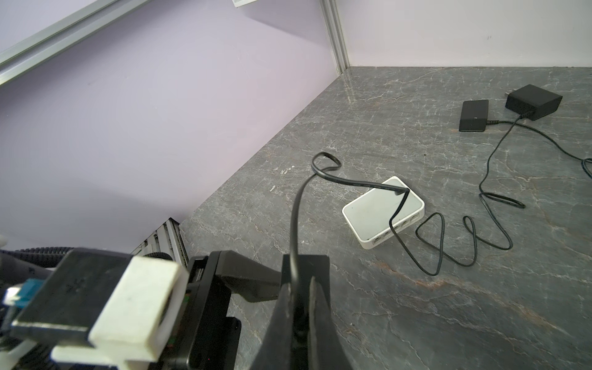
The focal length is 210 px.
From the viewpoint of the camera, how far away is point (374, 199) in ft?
1.07

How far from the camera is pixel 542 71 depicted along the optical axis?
0.37 m

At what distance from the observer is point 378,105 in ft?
1.67

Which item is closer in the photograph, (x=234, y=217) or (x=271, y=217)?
(x=271, y=217)

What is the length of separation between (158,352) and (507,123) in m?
0.49

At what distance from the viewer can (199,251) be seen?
45.2cm

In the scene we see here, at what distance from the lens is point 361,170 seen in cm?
40.4

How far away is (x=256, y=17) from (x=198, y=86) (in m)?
0.23

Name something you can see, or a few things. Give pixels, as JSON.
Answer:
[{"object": "black cable", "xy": [296, 217]}]

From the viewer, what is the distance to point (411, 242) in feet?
0.94

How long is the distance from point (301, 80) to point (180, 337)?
67.2 centimetres

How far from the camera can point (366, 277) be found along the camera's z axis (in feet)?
0.93

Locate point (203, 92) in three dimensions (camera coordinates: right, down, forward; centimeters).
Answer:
(-24.0, -20.0, 52.1)

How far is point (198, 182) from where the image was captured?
23.17 inches

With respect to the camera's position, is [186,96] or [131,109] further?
[186,96]

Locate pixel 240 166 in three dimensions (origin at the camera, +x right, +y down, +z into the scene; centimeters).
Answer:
(-18.1, -3.2, 64.4)

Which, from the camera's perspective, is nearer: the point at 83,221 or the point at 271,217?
the point at 271,217

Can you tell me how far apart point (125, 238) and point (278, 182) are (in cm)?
42.2
